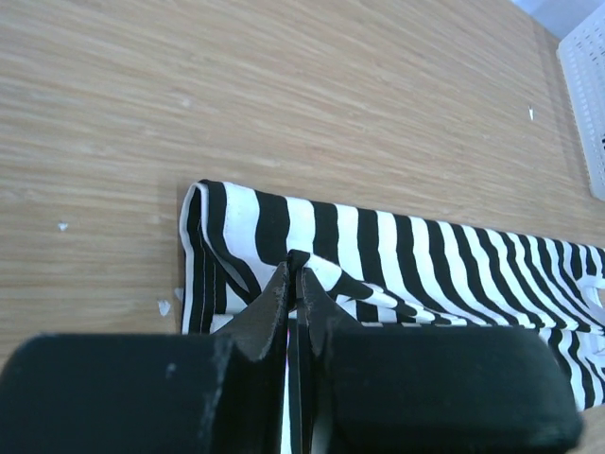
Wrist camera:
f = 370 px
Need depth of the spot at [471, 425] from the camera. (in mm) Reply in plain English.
Roughly 29 mm from the viewpoint.
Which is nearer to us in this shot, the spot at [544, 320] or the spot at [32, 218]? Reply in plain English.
The spot at [32, 218] is nearer.
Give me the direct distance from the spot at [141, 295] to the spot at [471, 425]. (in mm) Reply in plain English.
About 178 mm.
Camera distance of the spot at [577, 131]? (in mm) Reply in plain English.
Roughly 579 mm from the viewpoint.
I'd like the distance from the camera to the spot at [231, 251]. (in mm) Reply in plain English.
Somewhere near 202 mm.
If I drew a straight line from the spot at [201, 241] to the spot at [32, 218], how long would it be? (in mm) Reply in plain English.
Around 75 mm, point to point.
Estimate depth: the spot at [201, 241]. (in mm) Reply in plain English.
Looks like 196 mm.
